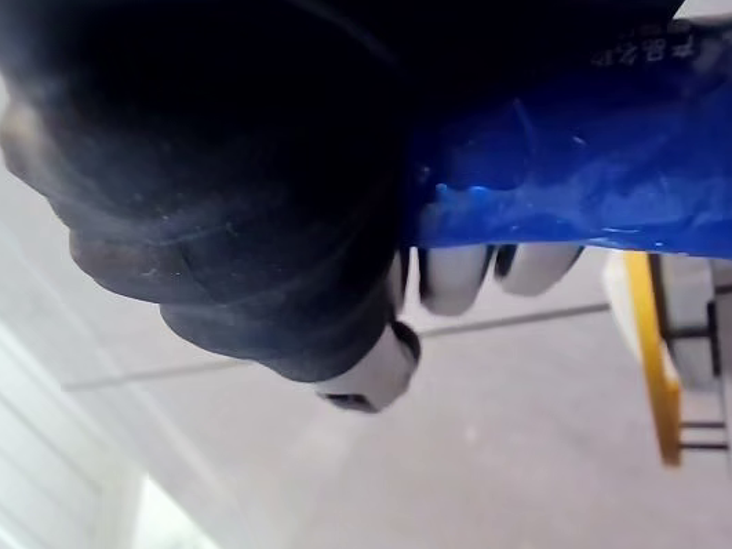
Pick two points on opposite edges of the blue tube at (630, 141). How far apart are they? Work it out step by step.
Actual size ≈ 3.7 cm
Opposite edges: (630, 32), (630, 247)
Size in pixels = 247 - 32 = 215 px
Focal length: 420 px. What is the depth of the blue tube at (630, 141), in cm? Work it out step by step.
Depth = focal length · actual size / size in pixels = 420 · 3.7 / 215 = 7.2 cm
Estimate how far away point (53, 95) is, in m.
0.049
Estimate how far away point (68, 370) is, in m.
0.953
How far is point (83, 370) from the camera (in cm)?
92.3
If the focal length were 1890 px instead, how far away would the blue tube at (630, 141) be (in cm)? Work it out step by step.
Depth = focal length · actual size / size in pixels = 1890 · 3.7 / 215 = 32.5 cm
